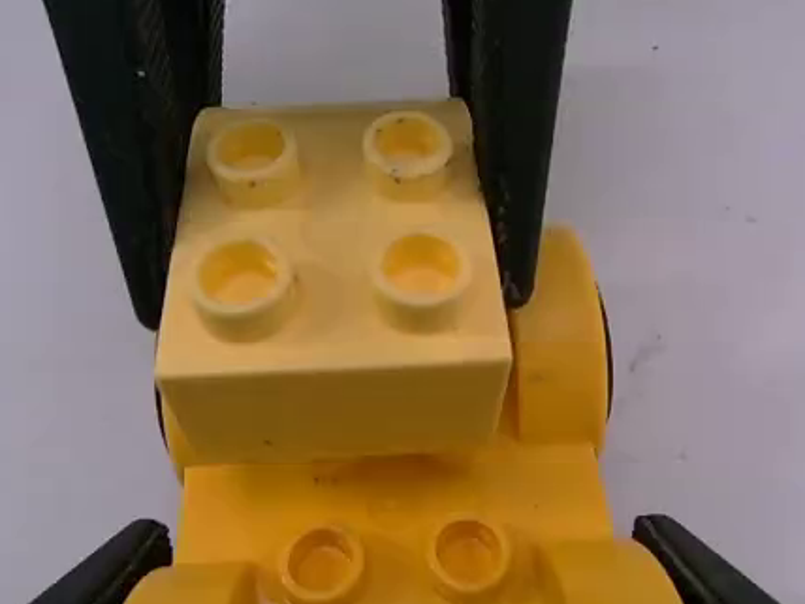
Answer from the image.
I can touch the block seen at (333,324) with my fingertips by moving one centimetre left, four centimetres up and one centimetre back.
